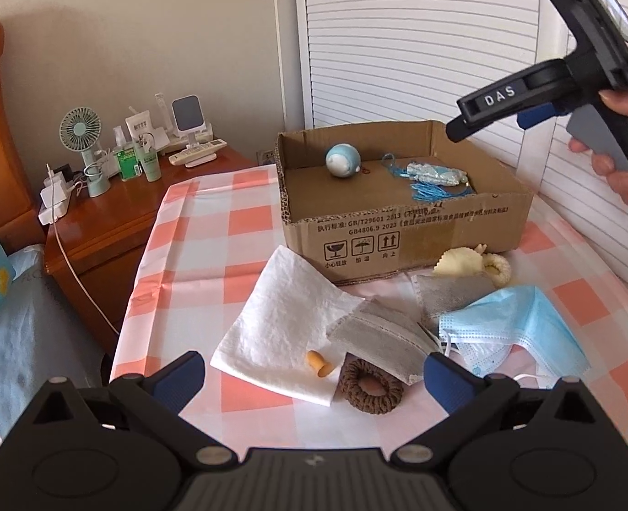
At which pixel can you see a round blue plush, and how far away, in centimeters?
(342, 160), 43.3 centimeters

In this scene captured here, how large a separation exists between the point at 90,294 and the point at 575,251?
31.43 inches

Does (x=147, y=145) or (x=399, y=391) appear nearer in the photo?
(x=399, y=391)

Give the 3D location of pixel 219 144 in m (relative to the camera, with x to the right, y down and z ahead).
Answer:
(-0.212, -0.251, 0.723)

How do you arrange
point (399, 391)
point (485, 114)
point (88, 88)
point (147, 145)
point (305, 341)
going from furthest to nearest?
1. point (88, 88)
2. point (147, 145)
3. point (305, 341)
4. point (399, 391)
5. point (485, 114)

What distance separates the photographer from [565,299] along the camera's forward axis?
0.279 meters

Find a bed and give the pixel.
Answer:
(12, 355)

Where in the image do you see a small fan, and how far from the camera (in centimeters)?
(86, 153), 61.6 centimeters

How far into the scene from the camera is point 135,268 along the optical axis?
23.52 inches

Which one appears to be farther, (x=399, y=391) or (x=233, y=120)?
(x=233, y=120)

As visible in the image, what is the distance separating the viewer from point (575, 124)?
7.19 inches

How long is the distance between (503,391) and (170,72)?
3.280 ft

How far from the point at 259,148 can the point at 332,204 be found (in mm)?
762

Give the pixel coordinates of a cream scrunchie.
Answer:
(494, 269)

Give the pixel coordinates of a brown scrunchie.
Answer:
(370, 385)

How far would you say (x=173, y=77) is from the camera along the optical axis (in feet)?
2.630

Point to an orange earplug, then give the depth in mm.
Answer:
[319,363], 243 mm

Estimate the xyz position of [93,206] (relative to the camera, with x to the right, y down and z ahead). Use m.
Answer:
(-0.473, -0.111, 0.622)

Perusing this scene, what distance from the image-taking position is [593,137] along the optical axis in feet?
0.563

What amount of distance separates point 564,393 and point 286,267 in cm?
23.3

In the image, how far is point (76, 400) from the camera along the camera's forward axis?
0.065 m

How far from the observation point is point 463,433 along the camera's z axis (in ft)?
0.201

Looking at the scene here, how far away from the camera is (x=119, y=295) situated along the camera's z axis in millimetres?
605
